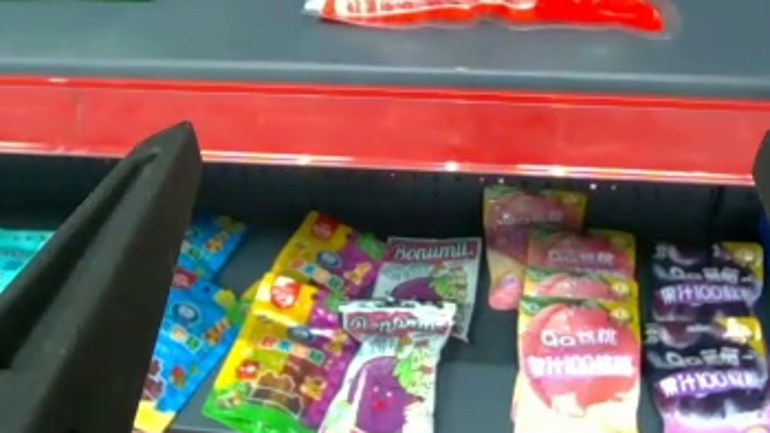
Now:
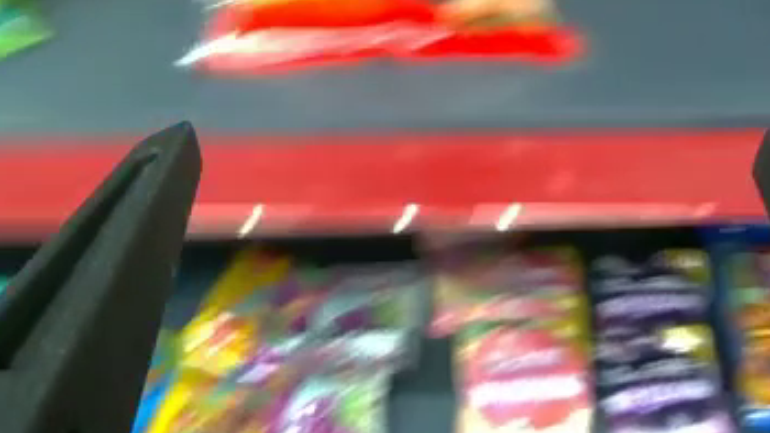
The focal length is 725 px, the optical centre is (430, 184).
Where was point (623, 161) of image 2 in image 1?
[703, 127]
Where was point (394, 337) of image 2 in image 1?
[449, 310]
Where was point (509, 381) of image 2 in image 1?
[560, 358]
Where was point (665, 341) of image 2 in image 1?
[720, 330]
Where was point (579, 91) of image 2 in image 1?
[663, 59]
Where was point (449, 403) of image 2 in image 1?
[502, 373]
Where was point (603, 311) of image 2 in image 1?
[660, 297]
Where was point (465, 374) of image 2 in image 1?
[517, 348]
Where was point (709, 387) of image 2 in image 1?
[758, 379]
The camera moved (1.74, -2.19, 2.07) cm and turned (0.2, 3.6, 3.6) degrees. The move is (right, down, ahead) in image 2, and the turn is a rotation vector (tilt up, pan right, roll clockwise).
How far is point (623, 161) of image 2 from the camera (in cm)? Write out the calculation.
Match in image 1: (703, 127)
Lens distortion: small
Corrected for the turn = (703, 127) rotated by (-0.2, -3.6, -3.6) degrees = (648, 115)
Disparity in y = 115 - 161 = -46 px
Pixels from centre = 115 - 184 = -69 px
Depth = (focal length × move down - pixels from centre × move ahead) / disparity = (725 × (-2.19) - (-69) × 2.07) / (-46) = (-1587.75 - (-142.83)) / (-46) = -1444.92 / (-46) = 31.4 cm
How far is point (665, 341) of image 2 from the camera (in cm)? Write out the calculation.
Match in image 1: (720, 330)
Lens distortion: small
Corrected for the turn = (720, 330) rotated by (-0.2, -3.6, -3.6) degrees = (677, 313)
Disparity in y = 313 - 341 = -28 px
Pixels from centre = 313 - 184 = 129 px
Depth = (focal length × move down - pixels from centre × move ahead) / disparity = (725 × (-2.19) - 129 × 2.07) / (-28) = (-1587.75 - 267.03) / (-28) = -1854.78 / (-28) = 66.2 cm
